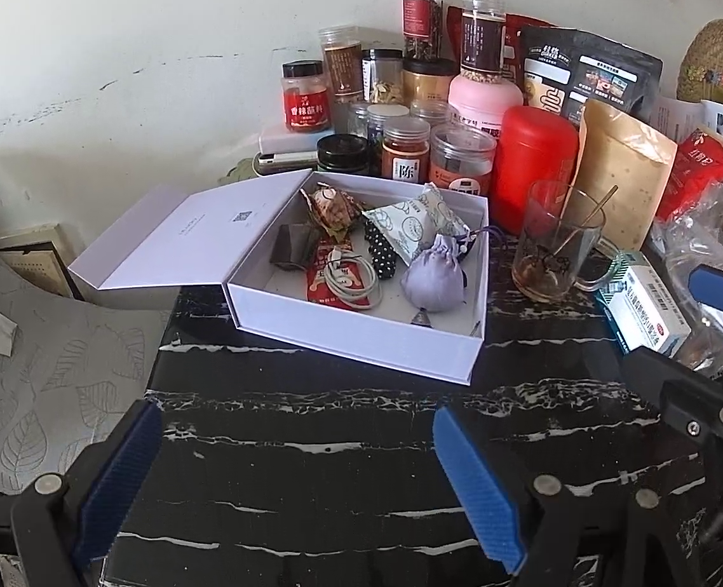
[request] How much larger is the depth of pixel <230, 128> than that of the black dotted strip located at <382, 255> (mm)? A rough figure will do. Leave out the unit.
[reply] 185
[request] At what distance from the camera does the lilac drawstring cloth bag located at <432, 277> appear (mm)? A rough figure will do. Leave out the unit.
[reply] 371
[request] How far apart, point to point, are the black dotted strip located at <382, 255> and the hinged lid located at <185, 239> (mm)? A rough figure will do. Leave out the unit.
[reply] 232
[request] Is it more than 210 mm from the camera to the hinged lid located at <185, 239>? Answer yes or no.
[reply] yes
